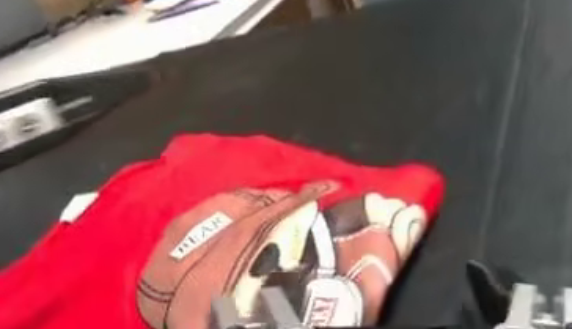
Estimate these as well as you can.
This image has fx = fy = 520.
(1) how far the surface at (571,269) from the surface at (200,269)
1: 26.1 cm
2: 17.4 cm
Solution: 2
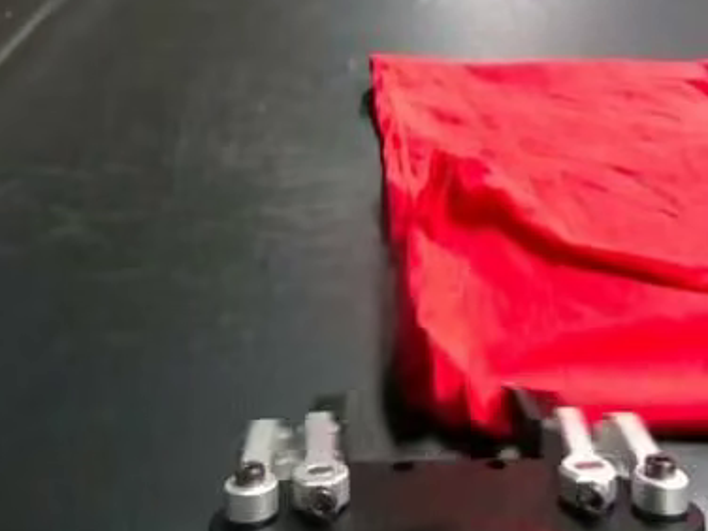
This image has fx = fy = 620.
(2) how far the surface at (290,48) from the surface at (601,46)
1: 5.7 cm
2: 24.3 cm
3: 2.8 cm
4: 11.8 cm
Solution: 2
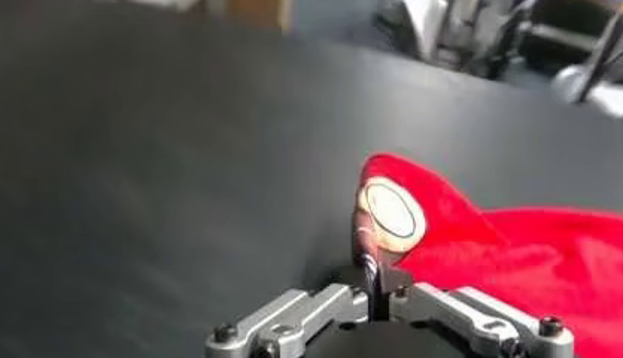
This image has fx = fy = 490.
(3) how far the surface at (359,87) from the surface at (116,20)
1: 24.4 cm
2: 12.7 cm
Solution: 1
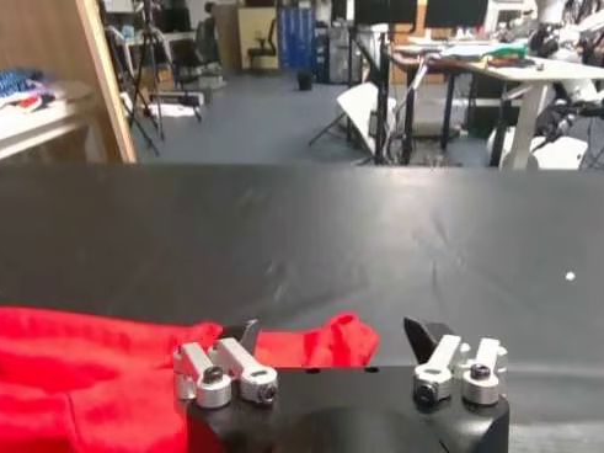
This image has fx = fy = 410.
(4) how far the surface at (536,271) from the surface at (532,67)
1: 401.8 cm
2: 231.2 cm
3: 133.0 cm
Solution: 3
